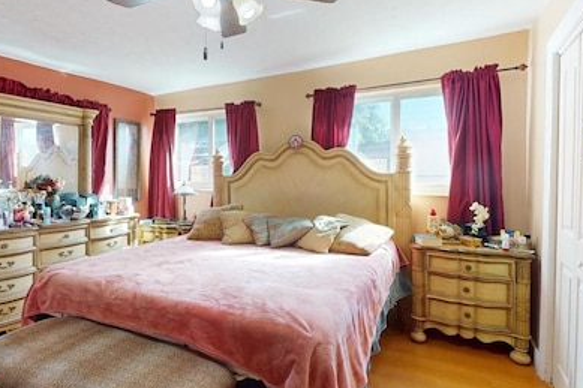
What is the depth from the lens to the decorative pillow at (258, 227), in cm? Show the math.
Opposite edges: (257, 213), (257, 245)
Actual size across the line of sight ≈ 29.7 cm
Apparent size = 245 − 213 = 32 px
Focal length ≈ 360 px
Distance from the camera = focal length × actual size / apparent size = 360 × 29.7 / 32 = 334.1 cm
